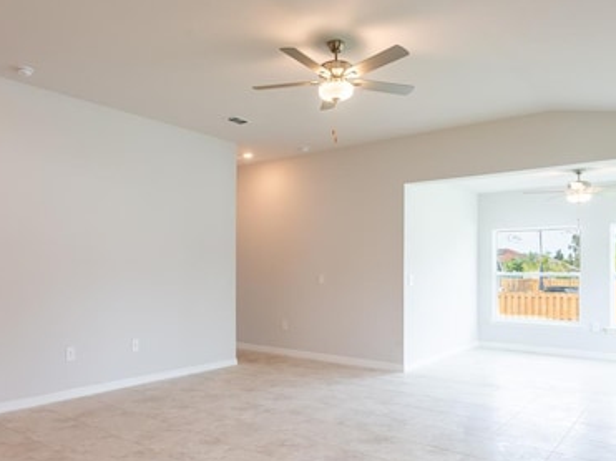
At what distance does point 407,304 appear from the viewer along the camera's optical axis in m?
6.45

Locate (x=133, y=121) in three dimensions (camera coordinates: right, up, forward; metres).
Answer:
(-1.91, 1.17, 5.54)

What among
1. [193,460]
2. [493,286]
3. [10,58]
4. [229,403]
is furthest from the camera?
[493,286]

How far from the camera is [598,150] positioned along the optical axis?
5.01 metres

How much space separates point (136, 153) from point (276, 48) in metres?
2.49

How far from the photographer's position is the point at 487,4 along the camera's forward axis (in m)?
3.06

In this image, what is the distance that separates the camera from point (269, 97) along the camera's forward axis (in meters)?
4.90

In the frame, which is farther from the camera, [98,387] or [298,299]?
[298,299]

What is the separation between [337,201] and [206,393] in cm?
323

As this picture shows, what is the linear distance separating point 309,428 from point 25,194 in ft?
10.8

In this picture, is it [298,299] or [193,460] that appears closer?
[193,460]

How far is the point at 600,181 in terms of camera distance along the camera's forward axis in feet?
25.2

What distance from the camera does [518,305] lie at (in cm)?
861

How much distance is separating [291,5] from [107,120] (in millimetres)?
2943

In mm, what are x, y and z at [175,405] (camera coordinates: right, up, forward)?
(-1254, -1651, 4612)

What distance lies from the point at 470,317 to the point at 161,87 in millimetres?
6273

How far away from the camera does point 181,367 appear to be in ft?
19.3

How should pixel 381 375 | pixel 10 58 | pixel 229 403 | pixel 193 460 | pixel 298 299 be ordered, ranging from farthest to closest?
pixel 298 299, pixel 381 375, pixel 229 403, pixel 10 58, pixel 193 460

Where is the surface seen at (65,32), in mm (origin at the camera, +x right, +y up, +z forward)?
(-1678, 1359, 3534)

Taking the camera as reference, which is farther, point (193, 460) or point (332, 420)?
point (332, 420)

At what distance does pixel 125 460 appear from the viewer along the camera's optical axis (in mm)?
3278

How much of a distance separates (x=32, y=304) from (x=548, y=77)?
4840mm

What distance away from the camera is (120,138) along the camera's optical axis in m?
5.40
